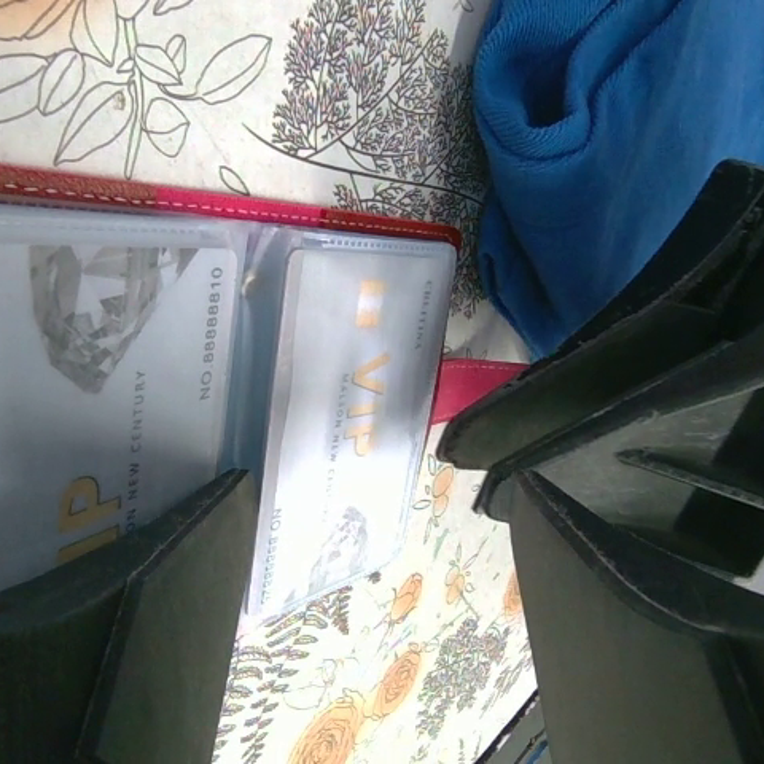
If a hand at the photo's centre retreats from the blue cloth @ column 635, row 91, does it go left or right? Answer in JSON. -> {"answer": "left"}
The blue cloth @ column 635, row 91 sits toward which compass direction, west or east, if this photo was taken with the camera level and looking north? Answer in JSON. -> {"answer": "east"}
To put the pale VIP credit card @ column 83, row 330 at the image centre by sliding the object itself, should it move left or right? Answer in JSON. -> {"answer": "right"}
